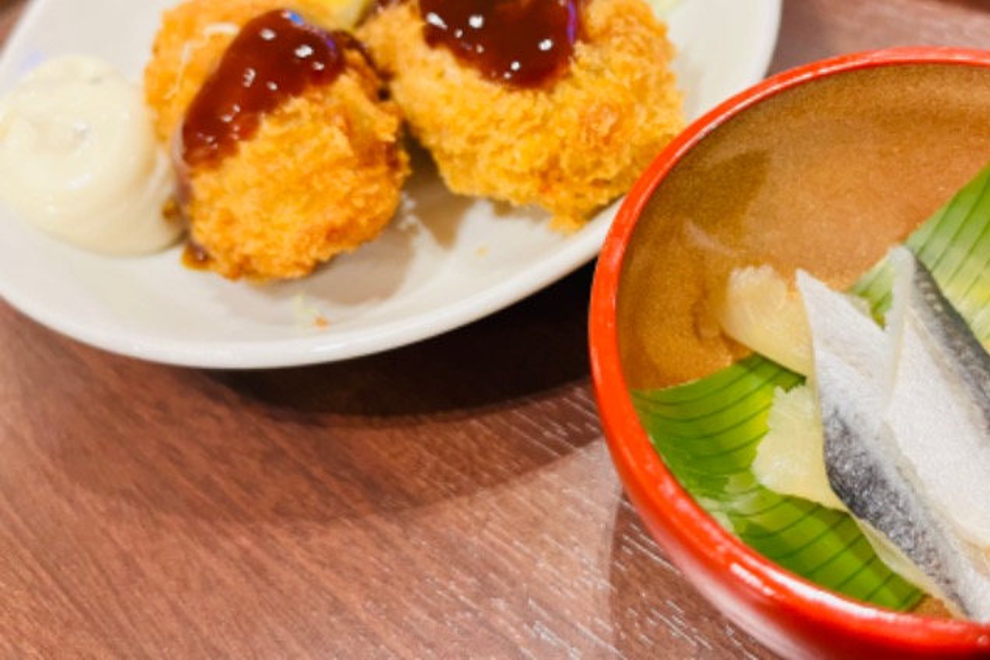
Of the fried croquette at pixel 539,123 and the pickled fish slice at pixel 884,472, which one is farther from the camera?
the fried croquette
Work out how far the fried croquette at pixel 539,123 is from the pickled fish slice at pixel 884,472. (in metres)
approx. 0.107 metres
